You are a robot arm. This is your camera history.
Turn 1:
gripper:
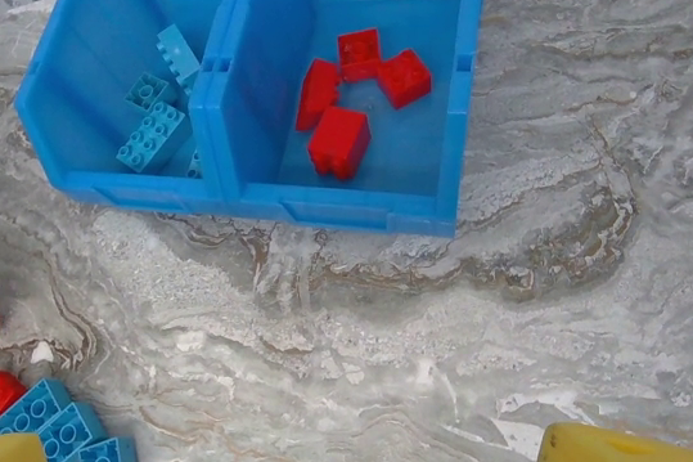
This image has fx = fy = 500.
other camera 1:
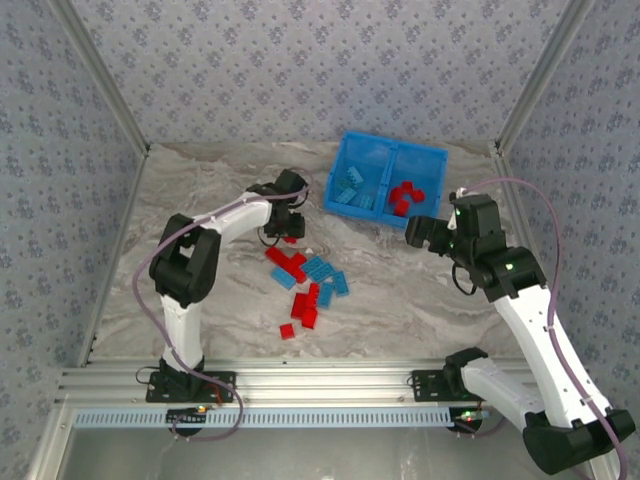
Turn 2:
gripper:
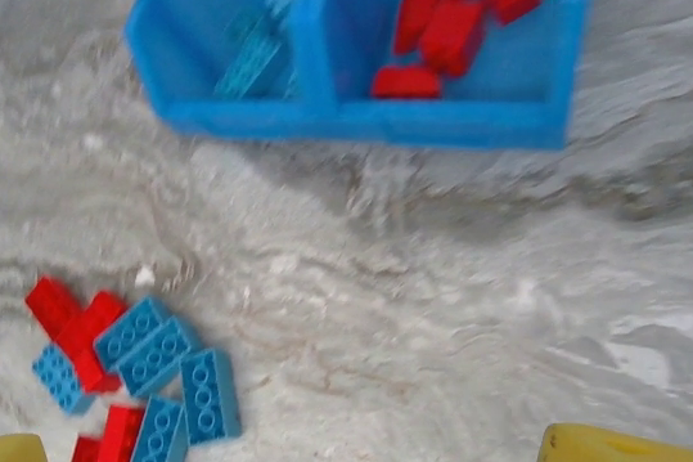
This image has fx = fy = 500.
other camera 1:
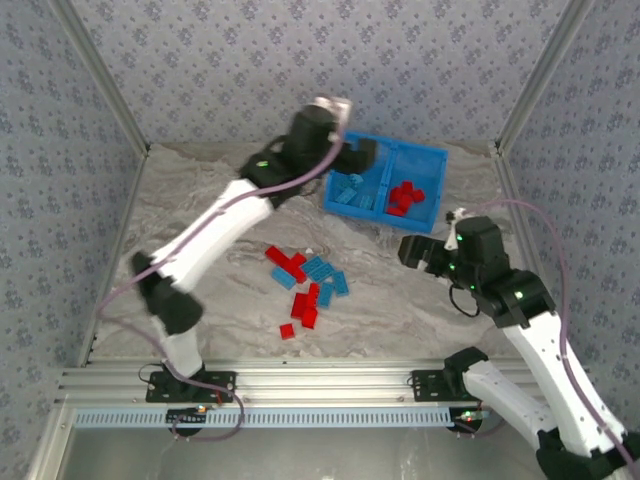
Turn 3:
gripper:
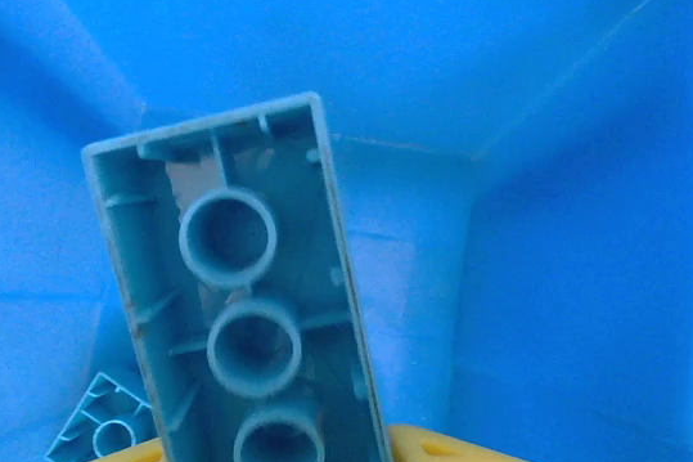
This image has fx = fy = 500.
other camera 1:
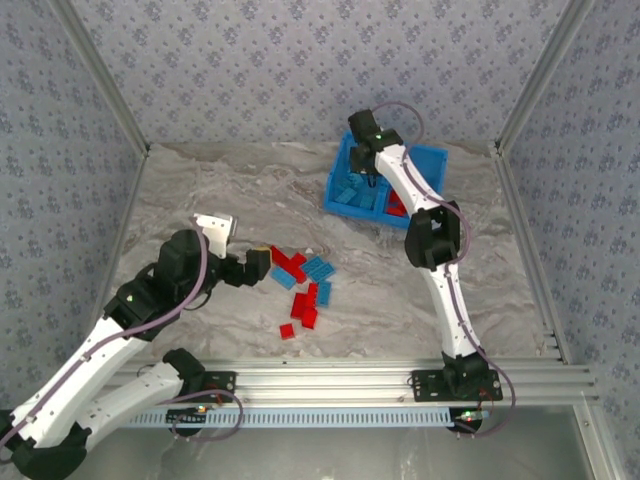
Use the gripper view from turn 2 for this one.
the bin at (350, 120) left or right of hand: right
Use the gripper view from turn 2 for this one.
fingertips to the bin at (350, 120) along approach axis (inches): 11
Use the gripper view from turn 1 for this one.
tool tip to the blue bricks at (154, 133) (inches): 15
